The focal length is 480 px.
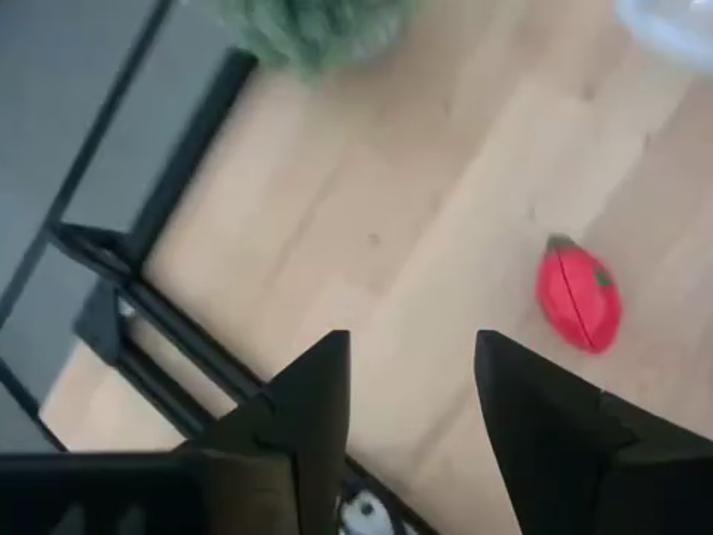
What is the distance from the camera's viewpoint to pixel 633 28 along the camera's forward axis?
31.5 cm

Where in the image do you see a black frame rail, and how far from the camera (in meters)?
(147,299), 0.422 meters

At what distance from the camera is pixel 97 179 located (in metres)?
1.619

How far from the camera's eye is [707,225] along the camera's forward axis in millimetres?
292

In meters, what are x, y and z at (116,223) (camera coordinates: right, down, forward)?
(-0.775, -0.141, 1.578)

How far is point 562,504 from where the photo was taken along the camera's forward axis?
6.7cm

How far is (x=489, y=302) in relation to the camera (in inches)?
13.27

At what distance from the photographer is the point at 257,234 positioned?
40.7 cm

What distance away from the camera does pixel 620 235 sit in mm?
310

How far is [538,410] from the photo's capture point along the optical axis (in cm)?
7.3

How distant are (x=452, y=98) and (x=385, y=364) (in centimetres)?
20.5

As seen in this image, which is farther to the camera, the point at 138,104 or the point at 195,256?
the point at 138,104

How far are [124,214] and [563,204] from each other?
1.534 metres

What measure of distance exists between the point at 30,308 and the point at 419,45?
5.928 feet

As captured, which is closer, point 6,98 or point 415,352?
point 415,352

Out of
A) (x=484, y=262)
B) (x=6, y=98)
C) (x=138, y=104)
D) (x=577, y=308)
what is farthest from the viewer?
(x=6, y=98)

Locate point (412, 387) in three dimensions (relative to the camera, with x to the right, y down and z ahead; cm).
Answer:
(4.1, 8.8, 35.2)

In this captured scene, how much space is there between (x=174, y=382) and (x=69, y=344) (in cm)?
145.2
